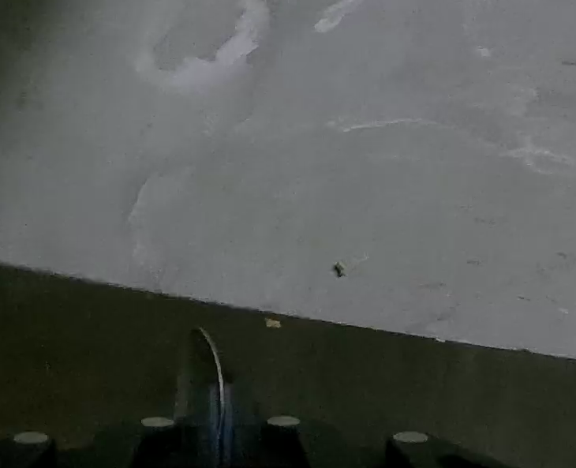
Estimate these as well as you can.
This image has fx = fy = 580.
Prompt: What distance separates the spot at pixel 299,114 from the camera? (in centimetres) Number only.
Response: 18.5

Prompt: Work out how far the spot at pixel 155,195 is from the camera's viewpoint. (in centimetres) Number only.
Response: 22.2

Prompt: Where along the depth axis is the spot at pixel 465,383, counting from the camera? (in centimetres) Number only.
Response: 20.0

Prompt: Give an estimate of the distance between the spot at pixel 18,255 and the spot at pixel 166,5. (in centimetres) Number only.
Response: 16.3

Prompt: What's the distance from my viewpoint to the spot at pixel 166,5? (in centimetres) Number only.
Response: 17.4

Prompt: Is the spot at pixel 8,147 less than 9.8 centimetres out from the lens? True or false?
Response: false

